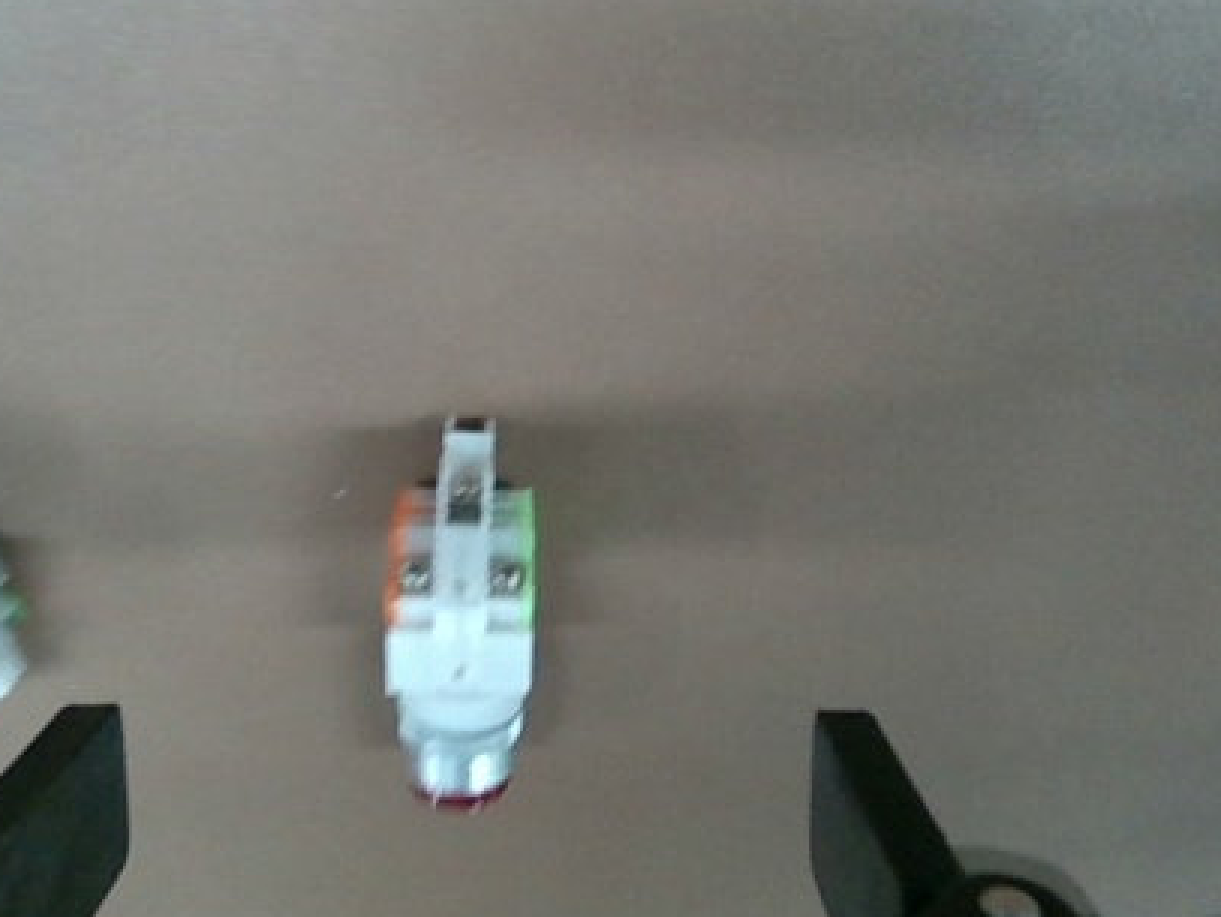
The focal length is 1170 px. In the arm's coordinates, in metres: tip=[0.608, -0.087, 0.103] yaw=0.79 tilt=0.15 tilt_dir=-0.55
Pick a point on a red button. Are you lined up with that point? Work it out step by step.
Red button: pixel (464, 623)
Going straight down, the gripper lands at: (477, 562)
Error right in the image ≈ -0.003 m
Error up in the image ≈ -0.014 m
Image right, in the arm's axes = (cos(yaw), sin(yaw)) = (cos(0.79), sin(0.79)) = (0.704, 0.710)
Image up, in the arm's axes = (-sin(yaw), cos(yaw)) = (-0.710, 0.704)
Move = error right × image right + error up × image up = -0.003 × (0.704, 0.710) + (-0.014) × (-0.710, 0.704) = (0.008, -0.012) m
Goal = tip + move = (0.608, -0.087) + (0.008, -0.012) = (0.616, -0.099) m
Distance to move = √(0.008² + (-0.012)²) = 0.014 m
Lined up (within 0.02 m)? 0.014 < 0.02, so yes
